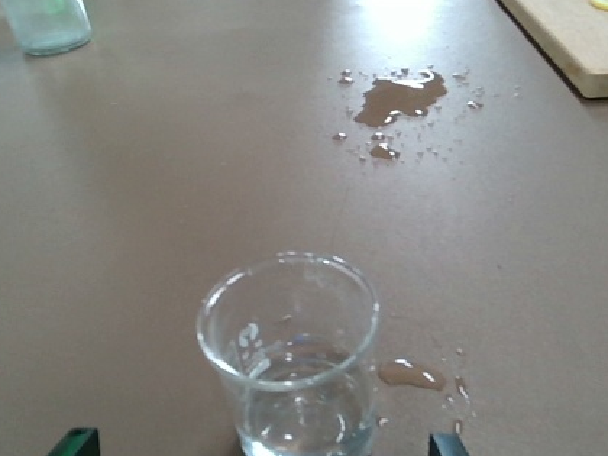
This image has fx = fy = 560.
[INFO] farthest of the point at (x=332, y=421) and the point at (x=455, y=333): The point at (x=455, y=333)
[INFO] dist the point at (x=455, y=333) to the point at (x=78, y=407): 143 mm
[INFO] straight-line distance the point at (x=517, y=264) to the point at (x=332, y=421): 114 mm
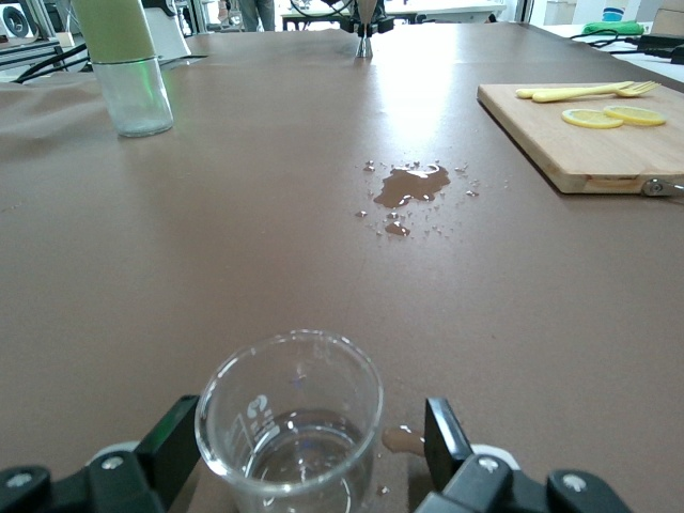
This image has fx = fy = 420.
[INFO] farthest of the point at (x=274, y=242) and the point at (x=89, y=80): The point at (x=89, y=80)
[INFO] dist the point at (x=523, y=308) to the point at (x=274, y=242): 164 mm
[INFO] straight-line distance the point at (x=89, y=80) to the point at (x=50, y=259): 695 mm
